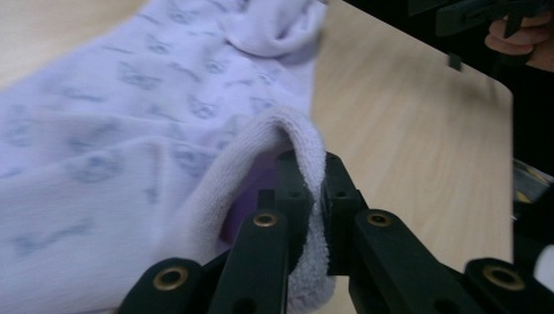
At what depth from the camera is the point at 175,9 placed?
1.015ft

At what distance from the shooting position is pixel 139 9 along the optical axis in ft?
0.97

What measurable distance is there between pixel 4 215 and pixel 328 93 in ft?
0.84

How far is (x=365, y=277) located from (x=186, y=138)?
165 millimetres

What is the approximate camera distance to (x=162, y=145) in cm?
18.2

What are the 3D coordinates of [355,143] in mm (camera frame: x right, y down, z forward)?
(69, -12, 253)

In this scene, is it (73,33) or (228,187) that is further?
(73,33)

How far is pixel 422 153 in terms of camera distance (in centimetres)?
26.8

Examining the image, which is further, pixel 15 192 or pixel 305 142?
pixel 15 192

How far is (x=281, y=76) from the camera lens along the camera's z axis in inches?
11.37

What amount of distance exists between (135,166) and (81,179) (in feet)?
0.09

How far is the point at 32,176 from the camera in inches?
6.26

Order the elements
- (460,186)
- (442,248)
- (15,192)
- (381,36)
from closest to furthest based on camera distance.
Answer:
(15,192) < (442,248) < (460,186) < (381,36)

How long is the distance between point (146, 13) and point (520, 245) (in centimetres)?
45.1

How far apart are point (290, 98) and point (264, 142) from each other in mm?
174

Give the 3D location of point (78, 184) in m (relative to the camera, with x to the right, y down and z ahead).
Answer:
(-0.110, 0.015, 0.159)

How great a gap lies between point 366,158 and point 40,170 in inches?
8.91

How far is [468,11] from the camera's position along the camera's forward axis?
9.42 inches

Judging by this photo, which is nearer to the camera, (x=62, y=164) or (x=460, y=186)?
(x=62, y=164)

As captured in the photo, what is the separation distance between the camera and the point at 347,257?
0.254ft

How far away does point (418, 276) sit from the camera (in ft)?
0.17

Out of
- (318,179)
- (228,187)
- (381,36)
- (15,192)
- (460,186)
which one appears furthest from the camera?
(381,36)

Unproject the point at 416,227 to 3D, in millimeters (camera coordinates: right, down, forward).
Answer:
(103, 52, 211)
